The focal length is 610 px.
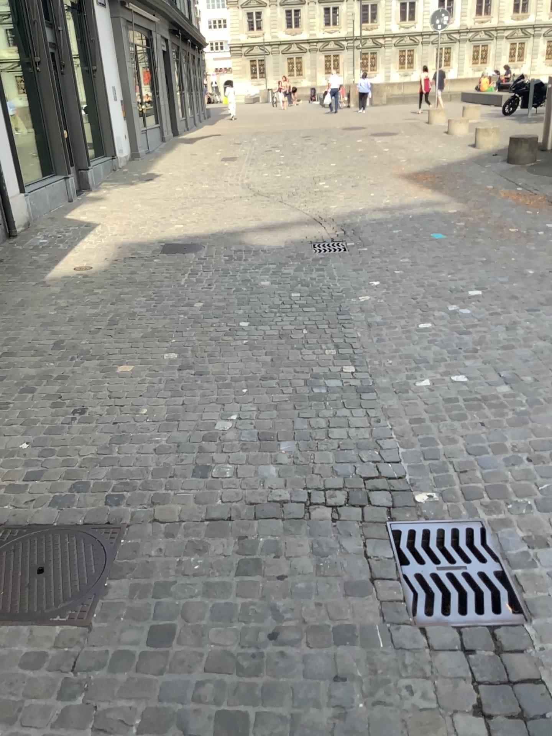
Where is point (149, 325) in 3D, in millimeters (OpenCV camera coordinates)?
(-919, -257, 4473)

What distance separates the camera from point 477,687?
5.67 ft

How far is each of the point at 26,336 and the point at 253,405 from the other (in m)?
2.01

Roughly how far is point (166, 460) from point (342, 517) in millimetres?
891

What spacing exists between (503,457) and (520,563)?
0.67 metres

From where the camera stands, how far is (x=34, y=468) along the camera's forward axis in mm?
2818

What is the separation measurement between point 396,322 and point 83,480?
99.4 inches

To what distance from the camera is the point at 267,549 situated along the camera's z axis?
7.49 feet

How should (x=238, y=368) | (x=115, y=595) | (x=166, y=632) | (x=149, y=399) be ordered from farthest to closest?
(x=238, y=368) > (x=149, y=399) > (x=115, y=595) > (x=166, y=632)

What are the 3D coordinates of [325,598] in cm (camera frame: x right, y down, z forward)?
(17, 80, 204)

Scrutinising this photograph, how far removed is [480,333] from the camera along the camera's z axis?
4.04 m

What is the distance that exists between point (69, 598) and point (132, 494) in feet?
1.95

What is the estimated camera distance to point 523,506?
244 cm

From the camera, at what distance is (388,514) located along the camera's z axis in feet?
8.09

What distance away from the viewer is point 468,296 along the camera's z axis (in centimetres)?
473

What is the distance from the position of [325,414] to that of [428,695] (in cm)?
164

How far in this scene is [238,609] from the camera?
6.58 ft

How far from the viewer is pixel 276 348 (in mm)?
4035

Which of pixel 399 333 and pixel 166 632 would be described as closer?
pixel 166 632

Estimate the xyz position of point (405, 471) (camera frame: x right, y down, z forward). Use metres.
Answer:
(0.58, 0.50, 2.72)

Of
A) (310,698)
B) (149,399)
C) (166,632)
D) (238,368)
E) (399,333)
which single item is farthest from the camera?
(399,333)

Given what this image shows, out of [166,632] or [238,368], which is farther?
[238,368]
